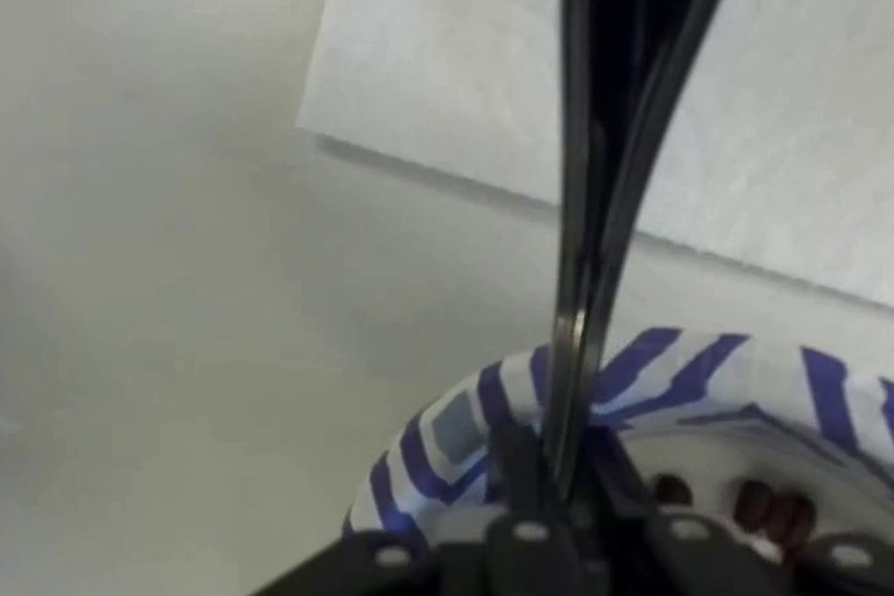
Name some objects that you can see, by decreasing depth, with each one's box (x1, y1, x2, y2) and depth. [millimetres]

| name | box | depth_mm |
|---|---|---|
| brown coffee bean | [732, 479, 773, 534] | 189 |
| brown coffee bean | [762, 494, 796, 548] | 187 |

